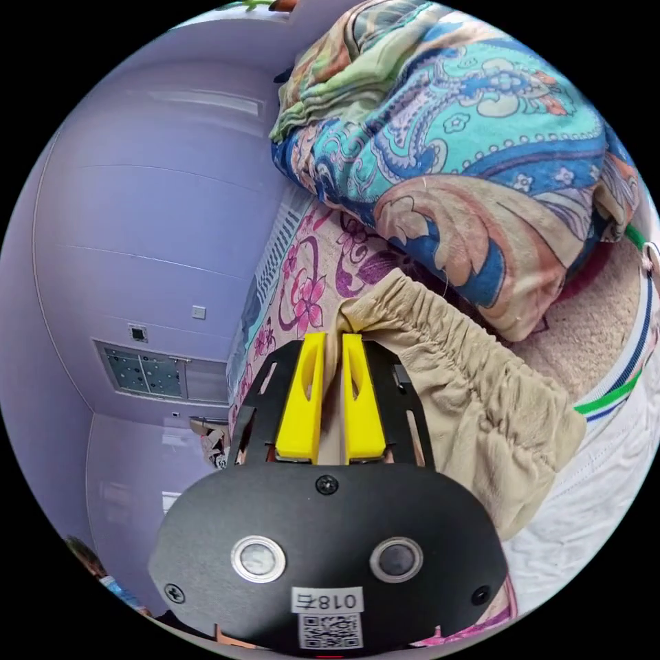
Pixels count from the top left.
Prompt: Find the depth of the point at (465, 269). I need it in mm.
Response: 95 mm

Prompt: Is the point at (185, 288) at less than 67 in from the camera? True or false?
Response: true

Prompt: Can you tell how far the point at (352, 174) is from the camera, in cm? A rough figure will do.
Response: 17 cm

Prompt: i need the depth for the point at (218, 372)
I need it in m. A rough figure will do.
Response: 1.83 m

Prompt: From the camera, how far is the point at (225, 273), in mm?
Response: 1176 mm

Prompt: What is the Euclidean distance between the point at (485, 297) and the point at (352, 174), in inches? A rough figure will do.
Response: 7 in

